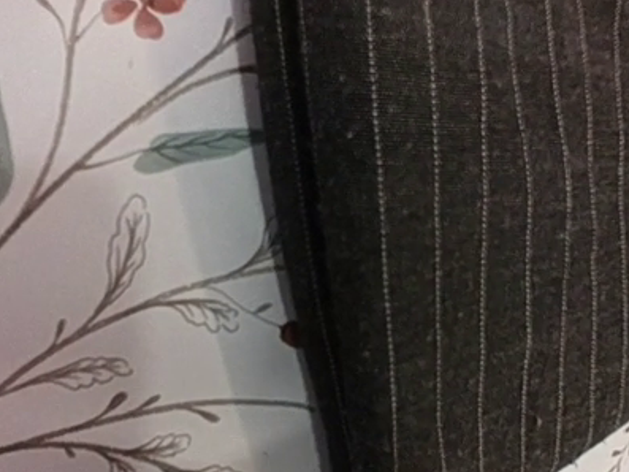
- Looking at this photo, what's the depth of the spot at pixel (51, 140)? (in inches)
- Around 3.2 inches.
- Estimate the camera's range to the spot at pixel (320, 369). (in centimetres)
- Around 10.7 centimetres.
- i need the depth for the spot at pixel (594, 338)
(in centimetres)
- Around 11.2 centimetres.
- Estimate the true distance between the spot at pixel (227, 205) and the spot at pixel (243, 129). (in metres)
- Around 0.014 metres.
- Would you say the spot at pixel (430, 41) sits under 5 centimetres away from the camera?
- No.
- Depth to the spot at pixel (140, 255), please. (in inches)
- Around 3.5 inches.
